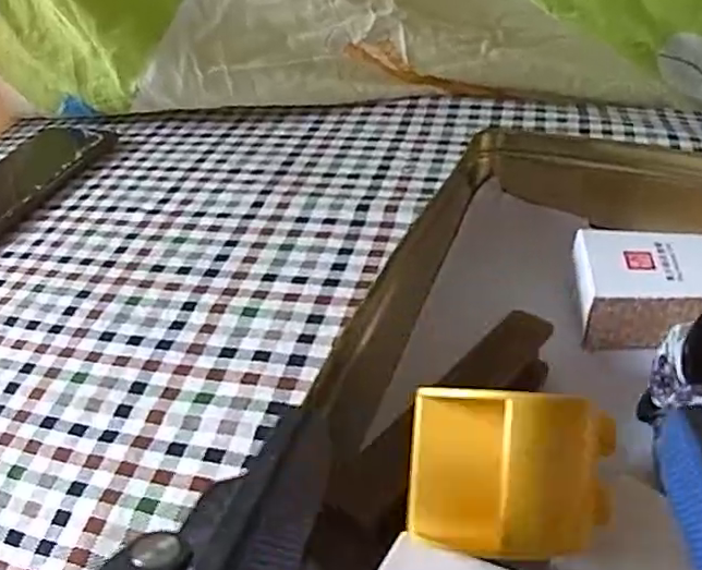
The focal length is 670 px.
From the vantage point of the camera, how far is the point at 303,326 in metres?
0.26

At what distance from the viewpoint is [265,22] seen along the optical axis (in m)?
0.40

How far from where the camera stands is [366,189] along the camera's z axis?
1.149ft

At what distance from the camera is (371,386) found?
0.665 feet

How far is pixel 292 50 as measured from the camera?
16.26 inches

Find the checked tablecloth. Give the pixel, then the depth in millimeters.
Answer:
(76,332), 268 millimeters

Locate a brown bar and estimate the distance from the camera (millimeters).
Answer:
(501, 354), 196 millimeters

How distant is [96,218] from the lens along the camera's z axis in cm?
34.4

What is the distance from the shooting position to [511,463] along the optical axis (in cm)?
12.4

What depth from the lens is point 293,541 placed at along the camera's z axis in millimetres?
97

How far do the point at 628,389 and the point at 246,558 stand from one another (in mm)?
166

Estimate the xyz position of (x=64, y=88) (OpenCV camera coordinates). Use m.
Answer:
(-0.210, -0.134, 0.433)

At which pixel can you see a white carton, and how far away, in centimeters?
[676, 283], 21.2 centimeters

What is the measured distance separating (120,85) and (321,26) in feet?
0.46

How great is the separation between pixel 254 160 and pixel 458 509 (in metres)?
0.29

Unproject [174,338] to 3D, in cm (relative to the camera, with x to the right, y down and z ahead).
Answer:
(-7.1, 2.2, 26.2)

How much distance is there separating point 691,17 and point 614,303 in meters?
0.24

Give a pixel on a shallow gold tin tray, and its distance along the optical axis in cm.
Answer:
(403, 256), 22.1 cm

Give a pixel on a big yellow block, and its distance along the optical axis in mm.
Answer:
(507, 474), 124 mm

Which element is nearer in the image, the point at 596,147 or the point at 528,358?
the point at 528,358

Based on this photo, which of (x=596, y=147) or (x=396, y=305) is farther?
(x=596, y=147)

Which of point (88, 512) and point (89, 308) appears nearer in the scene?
point (88, 512)
